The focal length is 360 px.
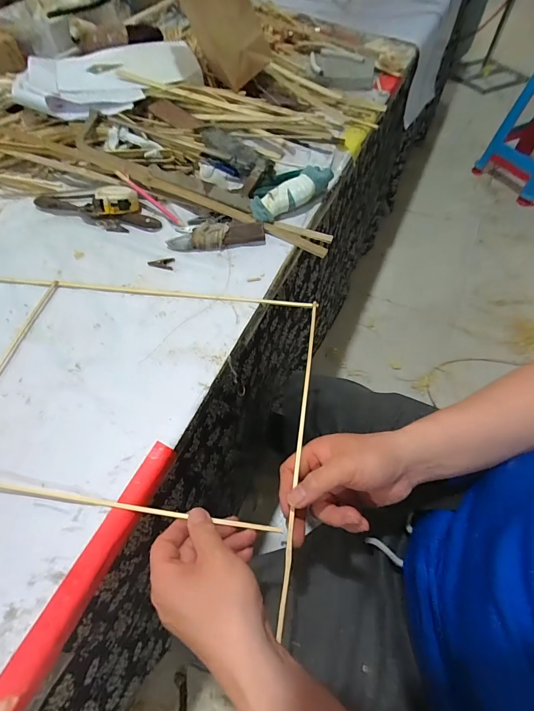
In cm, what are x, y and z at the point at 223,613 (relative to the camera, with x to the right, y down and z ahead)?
(-3.2, 18.8, 26.2)

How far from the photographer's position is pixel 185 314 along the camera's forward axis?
0.486 meters

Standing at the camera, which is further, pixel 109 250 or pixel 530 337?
pixel 530 337

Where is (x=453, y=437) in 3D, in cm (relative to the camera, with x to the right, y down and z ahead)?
(18.2, 8.0, 35.2)

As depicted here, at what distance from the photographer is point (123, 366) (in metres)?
0.447

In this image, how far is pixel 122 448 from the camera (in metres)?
0.390

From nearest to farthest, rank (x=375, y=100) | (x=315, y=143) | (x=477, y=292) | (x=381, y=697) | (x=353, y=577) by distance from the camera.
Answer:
(x=381, y=697) → (x=353, y=577) → (x=315, y=143) → (x=375, y=100) → (x=477, y=292)

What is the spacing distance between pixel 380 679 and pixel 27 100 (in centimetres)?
100.8

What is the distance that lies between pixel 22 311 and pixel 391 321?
4.174 feet

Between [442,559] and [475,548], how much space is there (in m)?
0.051

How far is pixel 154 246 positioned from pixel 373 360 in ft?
3.185

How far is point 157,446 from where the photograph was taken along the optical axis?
38.6 centimetres

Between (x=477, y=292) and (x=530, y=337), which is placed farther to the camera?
(x=477, y=292)

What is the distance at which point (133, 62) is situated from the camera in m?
0.802

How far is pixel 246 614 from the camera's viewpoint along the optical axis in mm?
260

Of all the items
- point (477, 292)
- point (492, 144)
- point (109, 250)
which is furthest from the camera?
point (492, 144)

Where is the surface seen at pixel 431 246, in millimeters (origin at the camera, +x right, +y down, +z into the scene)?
(789, -523, 1723)

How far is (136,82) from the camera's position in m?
0.768

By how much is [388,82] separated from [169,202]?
744 millimetres

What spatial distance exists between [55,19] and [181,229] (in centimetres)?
82.6

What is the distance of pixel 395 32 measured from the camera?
124.2cm

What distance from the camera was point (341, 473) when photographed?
33.4 centimetres

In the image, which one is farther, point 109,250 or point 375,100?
point 375,100
